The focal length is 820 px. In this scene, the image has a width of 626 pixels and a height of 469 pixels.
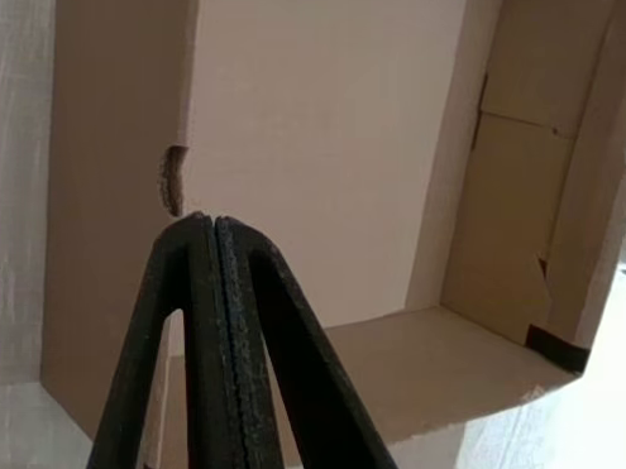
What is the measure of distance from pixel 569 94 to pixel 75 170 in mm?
309

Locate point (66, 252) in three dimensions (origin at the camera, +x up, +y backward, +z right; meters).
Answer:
(-0.008, -0.391, -0.121)

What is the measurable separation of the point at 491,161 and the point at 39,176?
310 mm

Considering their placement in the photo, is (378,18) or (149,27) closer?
(149,27)

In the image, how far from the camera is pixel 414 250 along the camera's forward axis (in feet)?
1.92

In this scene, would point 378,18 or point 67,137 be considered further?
point 378,18

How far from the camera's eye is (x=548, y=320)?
558mm

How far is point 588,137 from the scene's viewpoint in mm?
529

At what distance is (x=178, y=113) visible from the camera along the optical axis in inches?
11.83

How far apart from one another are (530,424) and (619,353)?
0.408ft

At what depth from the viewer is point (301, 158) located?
495 millimetres

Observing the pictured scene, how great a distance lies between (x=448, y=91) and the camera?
55.8 cm

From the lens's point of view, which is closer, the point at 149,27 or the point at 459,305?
the point at 149,27

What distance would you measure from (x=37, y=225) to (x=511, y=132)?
31.5cm

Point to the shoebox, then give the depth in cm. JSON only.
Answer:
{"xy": [318, 66], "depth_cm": 48.1}

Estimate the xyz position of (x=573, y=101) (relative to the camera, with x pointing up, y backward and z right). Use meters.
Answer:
(0.078, -0.535, 0.149)

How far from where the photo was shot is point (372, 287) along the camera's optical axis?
1.868 feet

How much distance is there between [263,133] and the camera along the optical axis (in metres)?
0.47
